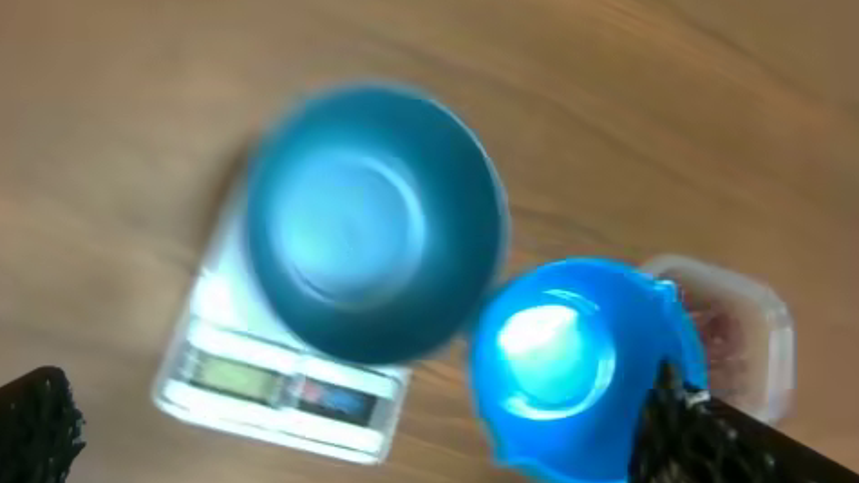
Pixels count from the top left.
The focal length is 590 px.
[request] To get to the white scale at [245, 382], does the blue bowl at [377, 214] need to travel up or down in the frame?
[reply] Down
[request] If the gripper moves 0.2m straight forward, do its fingertips overshoot the position level with the blue bowl at [377, 214]? (Y/N)
[reply] N
[request] As seen in the frame, on which horizontal side of the fingertips is the white scale at [245, 382]?
[reply] Left
[request] Horizontal direction for moving the white scale at [245, 382] to the blue bowl at [377, 214]? (left/right)
[reply] Right
